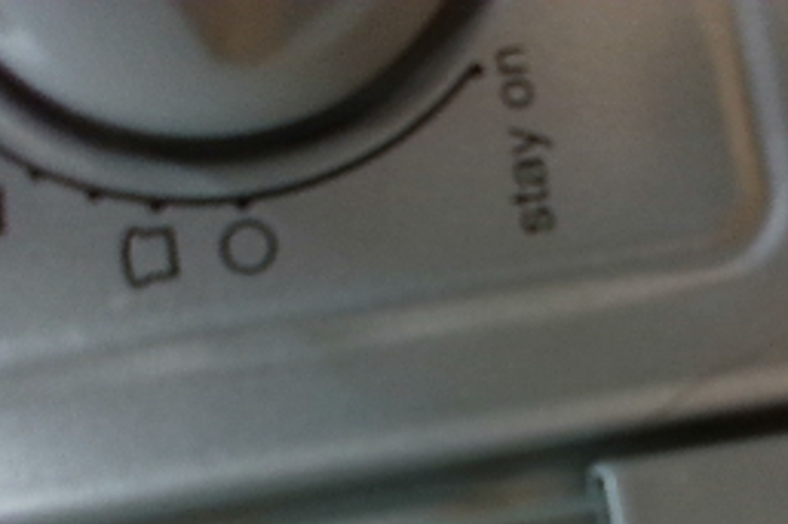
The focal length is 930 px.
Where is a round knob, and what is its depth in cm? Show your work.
Position in the image: (151, 68)
Edge pixels: (4, 68), (384, 68)
Span in pixels = 384 - 4 = 380 px
Real span ≈ 2.3 cm
Depth = focal length · real span / span in pixels = 930 · 2.3 / 380 = 5.6 cm
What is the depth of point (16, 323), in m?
0.057
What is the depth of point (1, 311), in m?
0.057
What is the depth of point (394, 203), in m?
0.058
